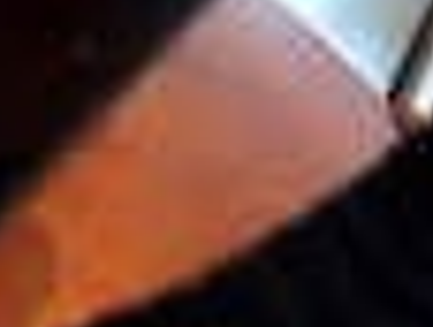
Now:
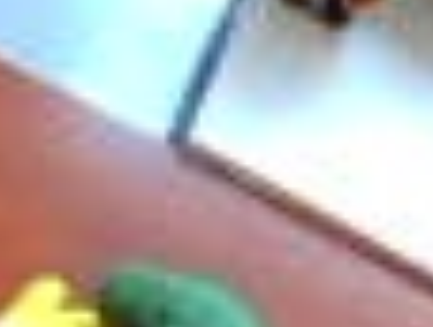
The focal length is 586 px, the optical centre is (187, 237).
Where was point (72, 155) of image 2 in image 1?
[299, 90]
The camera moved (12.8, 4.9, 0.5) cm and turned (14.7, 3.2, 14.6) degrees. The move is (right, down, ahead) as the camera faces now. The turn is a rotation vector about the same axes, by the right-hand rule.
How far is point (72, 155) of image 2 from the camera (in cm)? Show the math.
Match in image 1: (299, 90)
Lens distortion: small
Without the rotation = (299, 90) rotated by (-14.7, -3.2, -14.6) degrees = (242, 224)
Shift in x = 242 - 72 = 170 px
Pixels from centre = 242 - 187 = 55 px
Depth = (focal length × move right - pixels from centre × move ahead) / shift = (586 × 12.8 - 55 × 0.5) / 170 = (7500.8 - 27.5) / 170 = 7473.3 / 170 = 44.0 cm
